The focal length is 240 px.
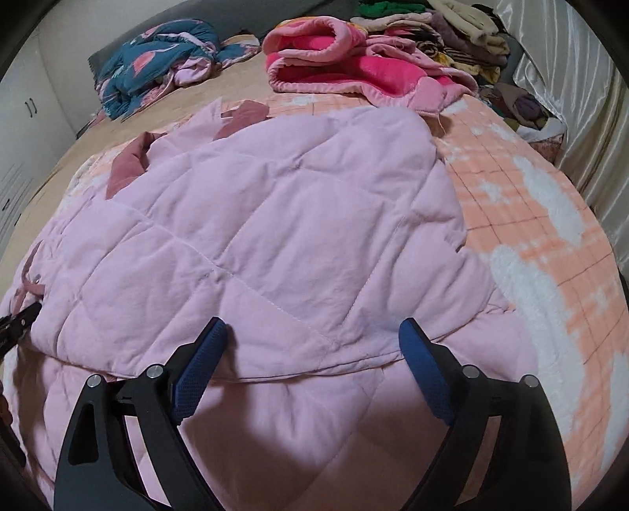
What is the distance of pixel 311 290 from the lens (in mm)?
107

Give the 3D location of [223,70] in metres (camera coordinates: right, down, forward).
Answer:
(-0.374, -0.785, 0.729)

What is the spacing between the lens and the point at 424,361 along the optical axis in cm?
8.0

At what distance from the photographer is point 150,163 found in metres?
0.249

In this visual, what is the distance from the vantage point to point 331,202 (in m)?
0.120

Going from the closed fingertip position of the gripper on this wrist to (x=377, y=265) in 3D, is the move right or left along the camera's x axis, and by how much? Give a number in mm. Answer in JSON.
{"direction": "right", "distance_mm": 28}

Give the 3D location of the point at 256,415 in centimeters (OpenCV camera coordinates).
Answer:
(-2.6, 7.3, 9.2)

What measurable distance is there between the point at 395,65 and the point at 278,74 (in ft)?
0.800

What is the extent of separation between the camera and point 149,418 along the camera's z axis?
1.73 inches

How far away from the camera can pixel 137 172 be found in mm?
221

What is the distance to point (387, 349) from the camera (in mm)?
101

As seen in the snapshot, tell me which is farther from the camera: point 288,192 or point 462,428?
point 288,192

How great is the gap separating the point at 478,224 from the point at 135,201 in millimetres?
280

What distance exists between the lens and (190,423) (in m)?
0.089

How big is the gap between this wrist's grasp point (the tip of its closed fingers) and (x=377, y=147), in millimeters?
113

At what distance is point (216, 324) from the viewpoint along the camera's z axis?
0.099 meters

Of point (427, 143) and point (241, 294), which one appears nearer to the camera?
point (241, 294)

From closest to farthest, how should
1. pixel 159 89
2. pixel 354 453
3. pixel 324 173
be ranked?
pixel 354 453
pixel 324 173
pixel 159 89

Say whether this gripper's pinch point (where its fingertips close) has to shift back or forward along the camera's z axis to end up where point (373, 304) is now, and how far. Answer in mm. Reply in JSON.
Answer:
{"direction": "back", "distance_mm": 25}

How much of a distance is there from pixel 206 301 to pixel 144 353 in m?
0.046

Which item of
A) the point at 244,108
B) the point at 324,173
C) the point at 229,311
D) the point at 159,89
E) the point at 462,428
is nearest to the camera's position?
the point at 462,428

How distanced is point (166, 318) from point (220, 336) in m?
0.031

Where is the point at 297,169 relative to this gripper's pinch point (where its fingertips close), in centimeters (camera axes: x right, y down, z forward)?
(-1.0, -8.9, 0.6)

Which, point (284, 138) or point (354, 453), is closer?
point (354, 453)

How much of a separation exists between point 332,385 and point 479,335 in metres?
0.077

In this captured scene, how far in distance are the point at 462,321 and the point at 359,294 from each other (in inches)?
2.23

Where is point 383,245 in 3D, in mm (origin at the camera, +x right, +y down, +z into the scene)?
(33, -6, 110)
